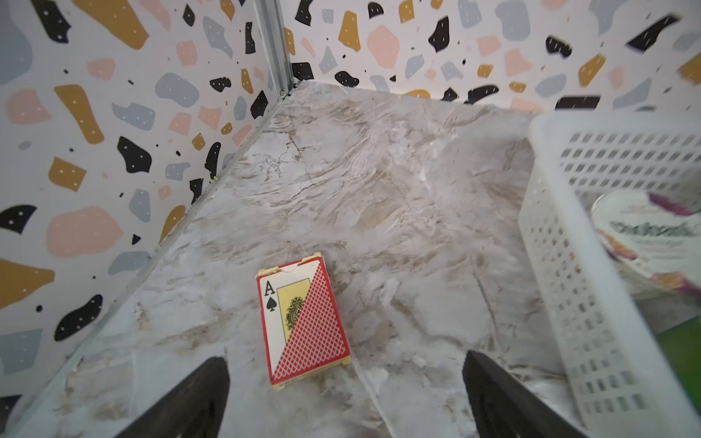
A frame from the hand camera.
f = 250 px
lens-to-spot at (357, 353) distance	8.3 inches.
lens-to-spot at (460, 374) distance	7.9 inches.
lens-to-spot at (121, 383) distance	8.0 inches.
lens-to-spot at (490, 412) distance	3.1 inches.
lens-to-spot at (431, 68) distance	16.4 inches.
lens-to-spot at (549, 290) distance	8.3 inches.
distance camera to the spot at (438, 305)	9.1 inches.
